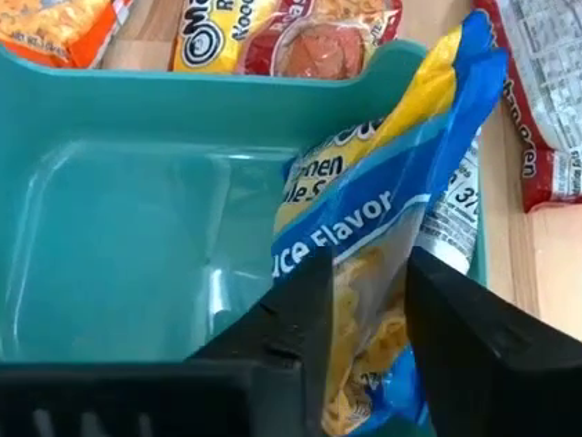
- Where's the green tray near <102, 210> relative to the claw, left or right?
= left
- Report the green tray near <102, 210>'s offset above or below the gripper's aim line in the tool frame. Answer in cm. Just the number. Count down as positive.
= 2.6
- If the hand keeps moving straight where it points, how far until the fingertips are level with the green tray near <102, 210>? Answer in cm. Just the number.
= 9.8
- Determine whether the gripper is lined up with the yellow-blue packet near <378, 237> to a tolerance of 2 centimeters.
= Yes
